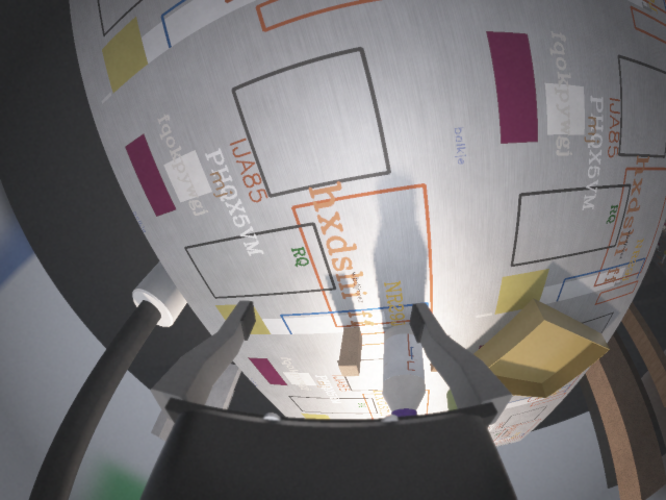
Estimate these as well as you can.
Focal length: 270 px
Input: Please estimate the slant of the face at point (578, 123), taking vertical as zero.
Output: 90°
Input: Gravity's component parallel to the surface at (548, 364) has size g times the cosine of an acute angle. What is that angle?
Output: 90°
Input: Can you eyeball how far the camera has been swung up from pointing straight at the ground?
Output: 35°
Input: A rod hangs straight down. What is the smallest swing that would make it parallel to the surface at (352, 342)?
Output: 0°
